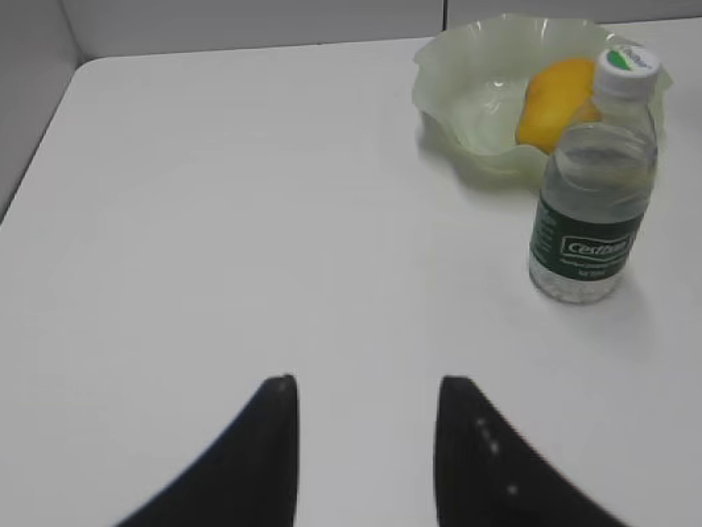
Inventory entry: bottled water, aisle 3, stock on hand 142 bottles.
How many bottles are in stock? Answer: The inventory entry lists 142 bottles in stock.
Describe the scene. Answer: A clear bottle with a dark green label and a white cap stands on the right of a mostly bare white table. Behind it is a pale green dish with a wavy rim, holding a yellow-orange fruit-like object. Two dark gripper fingers reach in from the bottom edge.
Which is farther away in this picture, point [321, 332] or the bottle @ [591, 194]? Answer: point [321, 332]
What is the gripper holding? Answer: Nothing, it's empty.
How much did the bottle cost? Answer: I can't tell the bottle's price from the photo.
